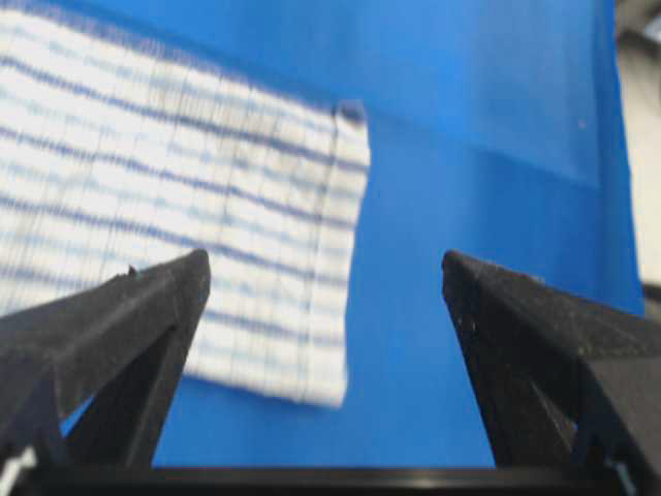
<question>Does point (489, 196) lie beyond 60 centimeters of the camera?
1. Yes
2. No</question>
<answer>2.</answer>
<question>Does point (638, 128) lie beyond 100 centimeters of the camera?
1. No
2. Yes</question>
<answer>2.</answer>
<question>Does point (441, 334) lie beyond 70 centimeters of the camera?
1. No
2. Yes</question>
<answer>1.</answer>
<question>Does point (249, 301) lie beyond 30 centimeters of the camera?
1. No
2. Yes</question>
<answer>1.</answer>
